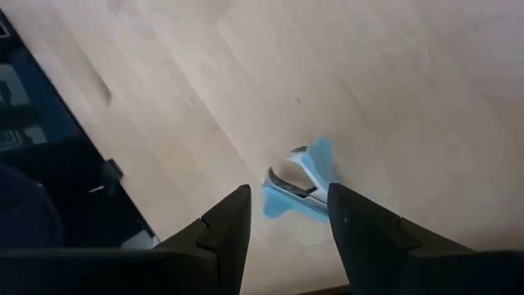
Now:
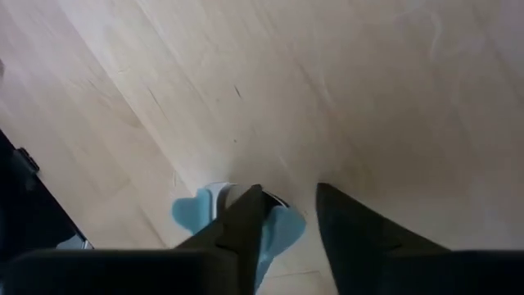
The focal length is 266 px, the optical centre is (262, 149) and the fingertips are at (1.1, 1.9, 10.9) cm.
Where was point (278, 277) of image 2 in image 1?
[319, 245]
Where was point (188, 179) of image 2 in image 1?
[254, 169]
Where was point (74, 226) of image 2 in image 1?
[143, 224]
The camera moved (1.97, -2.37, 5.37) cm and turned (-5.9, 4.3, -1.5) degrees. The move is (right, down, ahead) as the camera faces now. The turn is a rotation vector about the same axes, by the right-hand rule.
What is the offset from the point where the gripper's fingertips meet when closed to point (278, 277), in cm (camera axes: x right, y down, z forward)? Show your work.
Same point in image 1: (319, 245)
Lens distortion: small
With the camera's turn undone = (319, 245) rotated by (5.9, -4.3, 1.5) degrees = (295, 215)
Shift in y = 215 - 277 = -62 px
Pixels from centre = 215 - 149 = 66 px
Depth = (focal length × move down - pixels from centre × move ahead) / shift = (266 × (-2.37) - 66 × 5.37) / (-62) = (-630.42 - 354.42) / (-62) = -984.84 / (-62) = 15.9 cm
Right of the camera = (x - centre x) × depth / focal length = (278 - 262) × 15.9 / 266 = 1.0 cm
Down from the camera = (y - centre y) × depth / focal length = (277 - 149) × 15.9 / 266 = 7.7 cm
Offset = (right, down, depth) - fingertips = (1.0, 7.7, 15.9) - (1.1, 1.9, 10.9) = (-0.1, 5.8, 5.0) cm
Between the fingers? no
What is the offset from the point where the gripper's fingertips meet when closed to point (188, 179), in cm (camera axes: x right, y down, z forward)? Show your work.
Same point in image 1: (254, 169)
Lens distortion: small
With the camera's turn undone = (254, 169) rotated by (5.9, -4.3, 1.5) degrees = (234, 141)
Shift in x = 234 - 188 = 46 px
Pixels from centre = 234 - 262 = -28 px
Depth = (focal length × move right - pixels from centre × move ahead) / shift = (266 × 1.97 - (-28) × 5.37) / 46 = (524.02 - (-150.36)) / 46 = 674.38 / 46 = 14.7 cm
Right of the camera = (x - centre x) × depth / focal length = (188 - 262) × 14.7 / 266 = -4.1 cm
Down from the camera = (y - centre y) × depth / focal length = (179 - 149) × 14.7 / 266 = 1.7 cm
Offset = (right, down, depth) - fingertips = (-4.1, 1.7, 14.7) - (1.1, 1.9, 10.9) = (-5.2, -0.2, 3.8) cm
Between the fingers? no
